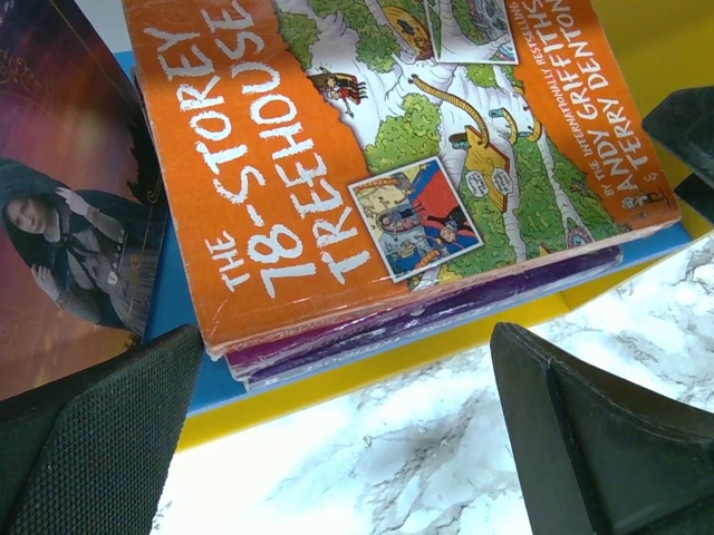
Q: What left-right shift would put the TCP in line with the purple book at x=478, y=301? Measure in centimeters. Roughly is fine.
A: 5 centimeters to the right
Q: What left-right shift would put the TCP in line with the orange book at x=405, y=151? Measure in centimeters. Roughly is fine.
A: 2 centimeters to the right
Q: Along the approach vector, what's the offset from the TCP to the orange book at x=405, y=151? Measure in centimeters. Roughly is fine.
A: 7 centimeters
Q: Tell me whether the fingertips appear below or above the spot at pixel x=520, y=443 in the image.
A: above
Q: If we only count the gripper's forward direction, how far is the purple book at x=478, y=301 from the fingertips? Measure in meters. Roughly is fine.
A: 0.04 meters
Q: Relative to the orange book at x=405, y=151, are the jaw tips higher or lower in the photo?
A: lower
